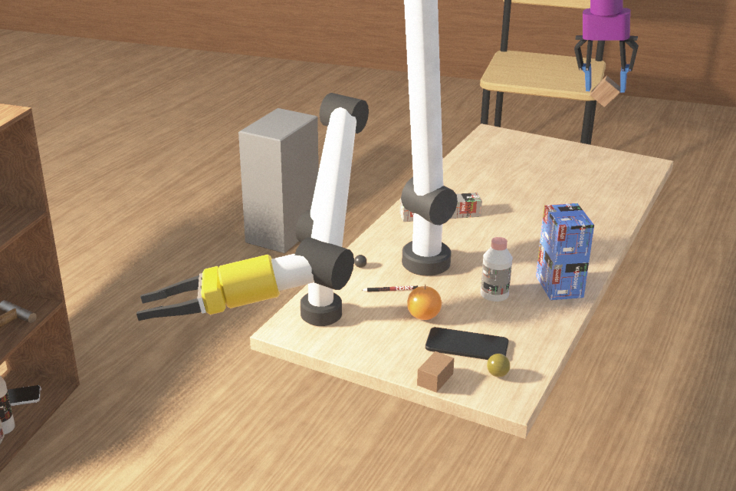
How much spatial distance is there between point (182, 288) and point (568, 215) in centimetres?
79.1

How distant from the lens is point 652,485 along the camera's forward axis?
2.33m

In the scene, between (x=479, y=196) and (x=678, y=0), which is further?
(x=678, y=0)

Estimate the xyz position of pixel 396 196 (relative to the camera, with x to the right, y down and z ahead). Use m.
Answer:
(0.113, -0.194, 3.702)

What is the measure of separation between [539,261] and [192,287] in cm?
79.3

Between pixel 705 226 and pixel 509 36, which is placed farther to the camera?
pixel 509 36

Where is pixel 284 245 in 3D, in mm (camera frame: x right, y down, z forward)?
(-290, -1, 3282)

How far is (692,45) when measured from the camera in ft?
14.78

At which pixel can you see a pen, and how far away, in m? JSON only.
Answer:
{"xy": [390, 288], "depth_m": 1.848}

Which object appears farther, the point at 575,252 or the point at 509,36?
the point at 509,36

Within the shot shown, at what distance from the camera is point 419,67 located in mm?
1686

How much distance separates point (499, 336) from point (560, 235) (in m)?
0.23

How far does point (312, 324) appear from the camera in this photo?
174.4 cm

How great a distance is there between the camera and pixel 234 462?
2.38 m

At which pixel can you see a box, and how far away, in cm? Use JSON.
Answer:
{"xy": [564, 251], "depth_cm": 177.7}

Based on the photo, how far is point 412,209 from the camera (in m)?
1.86

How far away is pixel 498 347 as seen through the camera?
1678 mm

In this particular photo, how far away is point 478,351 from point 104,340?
1534 millimetres

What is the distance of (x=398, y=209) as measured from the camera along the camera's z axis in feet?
7.07
